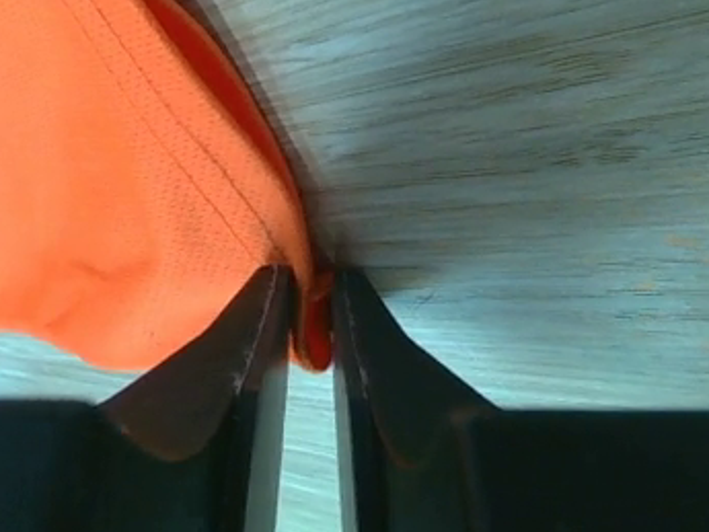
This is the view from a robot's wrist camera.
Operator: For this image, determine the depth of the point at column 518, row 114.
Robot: Roughly 10.5 cm.
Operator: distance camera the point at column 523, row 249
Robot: 12.3 cm from the camera.
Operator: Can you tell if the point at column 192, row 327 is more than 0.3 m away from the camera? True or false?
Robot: false
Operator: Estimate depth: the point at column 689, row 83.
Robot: 9.0 cm or so.
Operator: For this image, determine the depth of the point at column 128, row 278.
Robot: Close to 17.8 cm.
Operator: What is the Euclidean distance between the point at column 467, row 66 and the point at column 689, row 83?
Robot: ~2.7 cm
